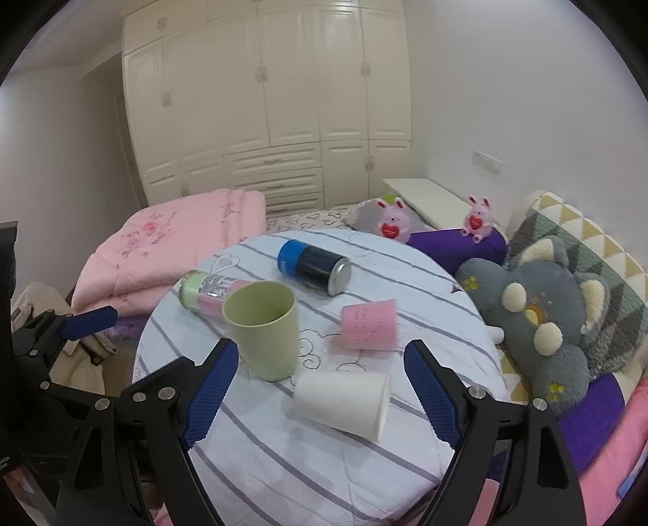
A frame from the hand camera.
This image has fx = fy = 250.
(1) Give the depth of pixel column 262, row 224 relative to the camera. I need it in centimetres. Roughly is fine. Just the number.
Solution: 125
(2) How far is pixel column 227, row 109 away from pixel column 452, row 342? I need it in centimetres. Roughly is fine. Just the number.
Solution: 201
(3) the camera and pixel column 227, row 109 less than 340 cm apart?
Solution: yes
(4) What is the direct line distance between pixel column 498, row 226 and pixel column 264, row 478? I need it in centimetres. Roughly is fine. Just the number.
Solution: 131
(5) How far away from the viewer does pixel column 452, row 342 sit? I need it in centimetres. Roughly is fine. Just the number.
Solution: 30
